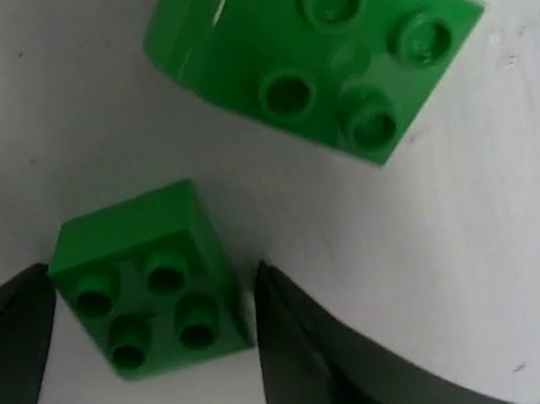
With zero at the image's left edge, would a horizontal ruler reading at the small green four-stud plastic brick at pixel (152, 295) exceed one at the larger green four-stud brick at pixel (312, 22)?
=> No.
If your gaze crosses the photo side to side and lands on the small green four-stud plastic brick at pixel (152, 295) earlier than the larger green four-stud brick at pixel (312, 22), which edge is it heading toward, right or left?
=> Right.
